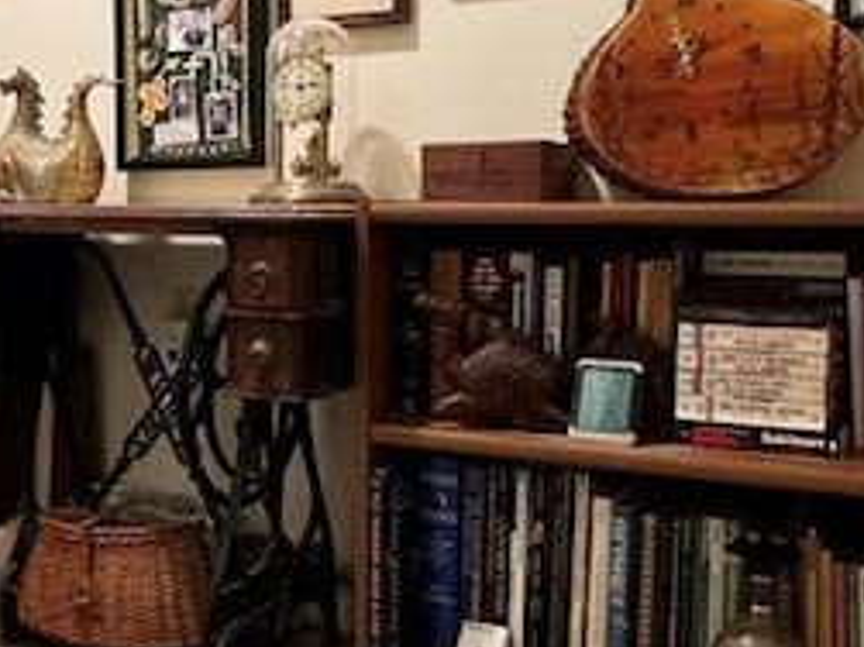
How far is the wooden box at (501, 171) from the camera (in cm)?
170.8
